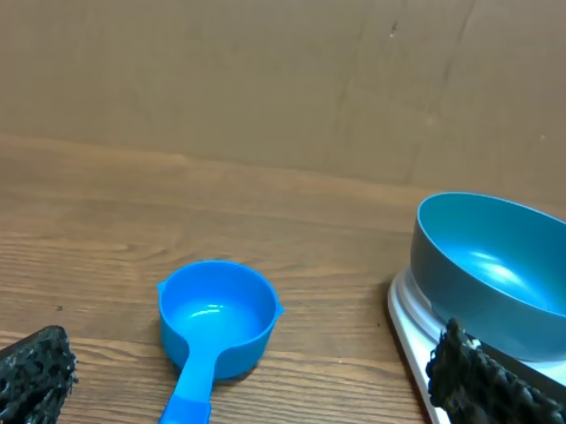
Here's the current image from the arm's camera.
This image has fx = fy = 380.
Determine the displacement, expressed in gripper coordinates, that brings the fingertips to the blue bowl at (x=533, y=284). 255 mm right; 144 mm down; 219 mm forward
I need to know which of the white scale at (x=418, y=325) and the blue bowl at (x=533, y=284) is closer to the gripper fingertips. the white scale
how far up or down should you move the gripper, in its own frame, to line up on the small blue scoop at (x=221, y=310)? 140 mm down
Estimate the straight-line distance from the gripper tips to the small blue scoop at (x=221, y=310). 230 mm
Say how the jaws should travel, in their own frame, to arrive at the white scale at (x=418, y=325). 131 mm right; 151 mm down; 173 mm forward
